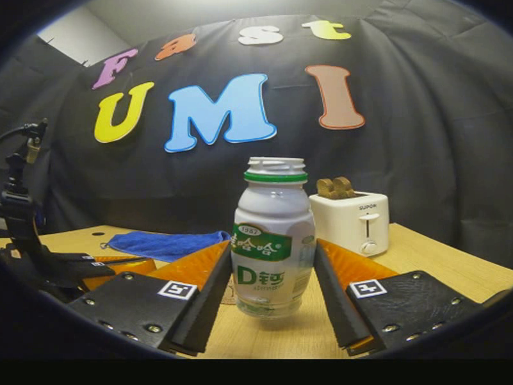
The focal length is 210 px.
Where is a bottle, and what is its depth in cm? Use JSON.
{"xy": [274, 226], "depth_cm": 11.5}
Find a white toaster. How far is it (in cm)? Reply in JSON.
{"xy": [351, 218], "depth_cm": 32.2}
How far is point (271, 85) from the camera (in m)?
0.59
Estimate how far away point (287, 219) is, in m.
0.12
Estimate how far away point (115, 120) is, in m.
0.70
